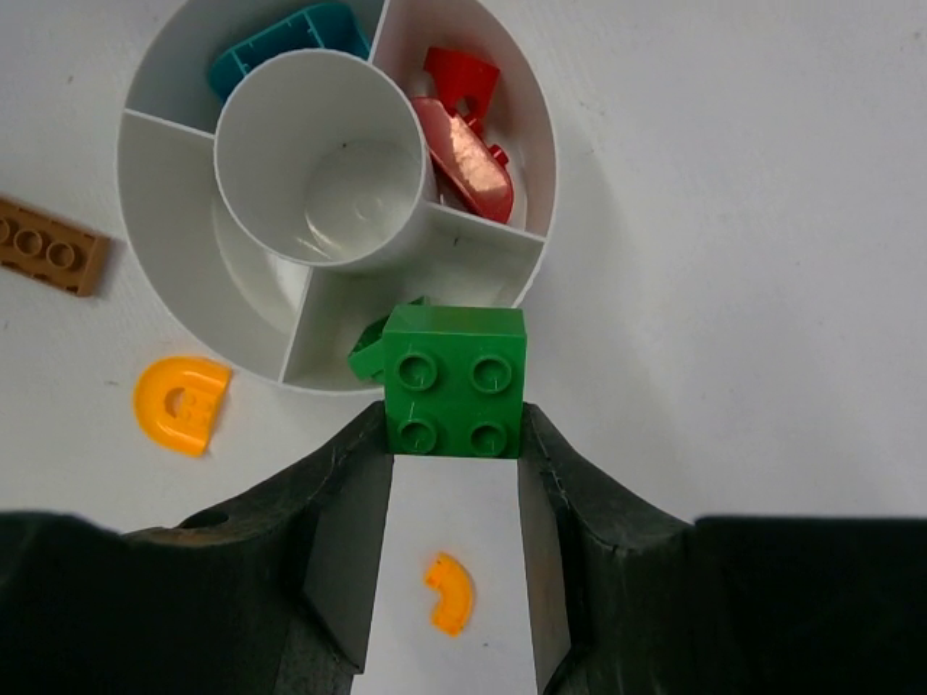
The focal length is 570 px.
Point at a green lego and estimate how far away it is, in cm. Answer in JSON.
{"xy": [455, 358], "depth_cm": 13.0}
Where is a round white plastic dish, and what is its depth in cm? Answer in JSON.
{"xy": [226, 264], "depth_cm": 25.5}
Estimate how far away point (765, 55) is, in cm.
27.8
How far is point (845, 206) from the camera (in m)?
0.287
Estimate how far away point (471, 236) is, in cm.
23.6
